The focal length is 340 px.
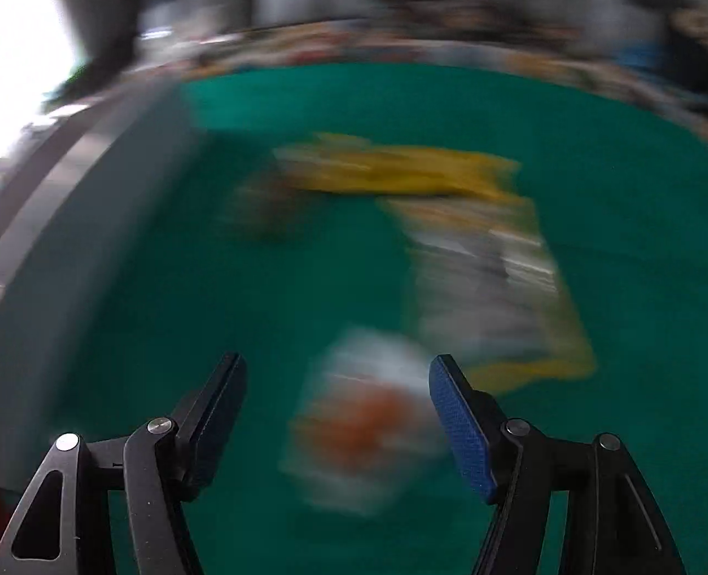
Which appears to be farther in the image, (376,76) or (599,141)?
(376,76)

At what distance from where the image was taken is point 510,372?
0.170m

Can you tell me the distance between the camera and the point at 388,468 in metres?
0.150

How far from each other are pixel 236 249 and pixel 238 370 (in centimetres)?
15.4

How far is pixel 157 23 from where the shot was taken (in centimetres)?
94.0

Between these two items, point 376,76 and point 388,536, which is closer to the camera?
point 388,536

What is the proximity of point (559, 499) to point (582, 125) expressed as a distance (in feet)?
1.278

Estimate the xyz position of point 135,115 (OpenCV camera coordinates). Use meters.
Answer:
(-0.230, -0.181, 0.270)

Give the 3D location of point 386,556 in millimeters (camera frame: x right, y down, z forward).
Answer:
(18, 128, 123)

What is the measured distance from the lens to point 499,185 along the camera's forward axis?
0.826 feet

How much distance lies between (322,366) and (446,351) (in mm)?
69

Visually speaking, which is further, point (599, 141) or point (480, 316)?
point (599, 141)

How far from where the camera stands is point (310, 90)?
0.385 m

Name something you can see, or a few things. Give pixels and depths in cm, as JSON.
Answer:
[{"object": "grey outer wall", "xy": [64, 237], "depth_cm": 21.8}, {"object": "green mat", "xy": [175, 292], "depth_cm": 22.2}]

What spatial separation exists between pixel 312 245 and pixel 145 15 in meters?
1.653

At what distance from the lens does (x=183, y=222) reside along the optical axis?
26.4 centimetres

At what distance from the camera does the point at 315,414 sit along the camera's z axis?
16.9cm

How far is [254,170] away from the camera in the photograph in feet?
0.962
